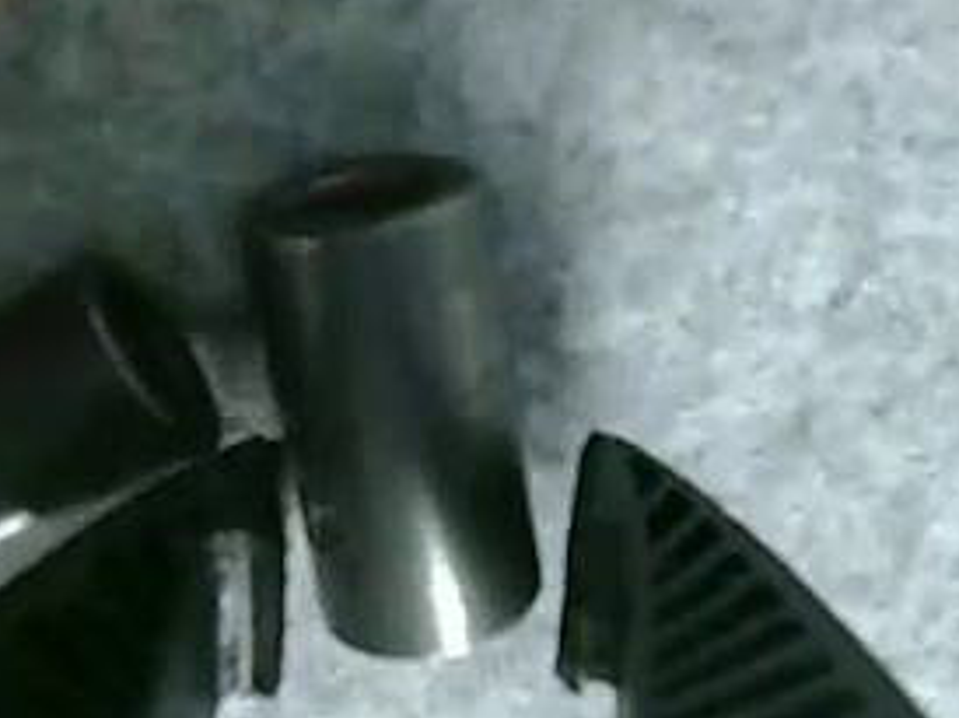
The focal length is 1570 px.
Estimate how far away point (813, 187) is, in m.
0.125
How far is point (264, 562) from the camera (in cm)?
10.8
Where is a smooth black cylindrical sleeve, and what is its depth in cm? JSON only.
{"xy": [369, 253], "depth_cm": 10.3}
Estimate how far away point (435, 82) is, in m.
0.120
